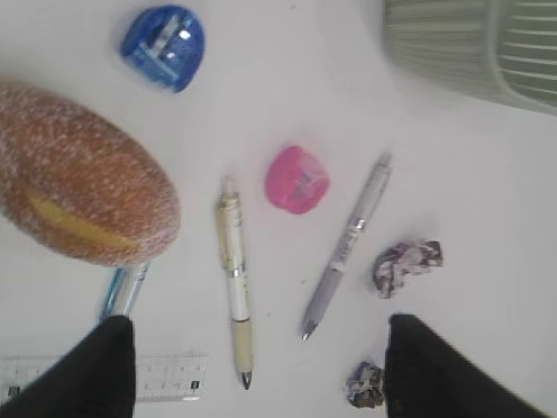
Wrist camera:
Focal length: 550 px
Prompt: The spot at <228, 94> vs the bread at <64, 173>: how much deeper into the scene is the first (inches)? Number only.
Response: 4.0

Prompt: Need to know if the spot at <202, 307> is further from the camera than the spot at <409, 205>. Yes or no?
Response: No

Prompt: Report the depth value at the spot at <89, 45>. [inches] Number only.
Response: 10.7

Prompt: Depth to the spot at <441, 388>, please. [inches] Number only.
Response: 3.6

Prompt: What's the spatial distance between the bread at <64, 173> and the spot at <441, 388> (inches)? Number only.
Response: 6.9

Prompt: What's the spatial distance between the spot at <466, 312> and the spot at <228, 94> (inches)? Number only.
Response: 12.5

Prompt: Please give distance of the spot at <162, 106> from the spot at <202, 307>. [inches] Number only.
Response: 5.0

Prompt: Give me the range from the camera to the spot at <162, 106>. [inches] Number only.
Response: 11.8

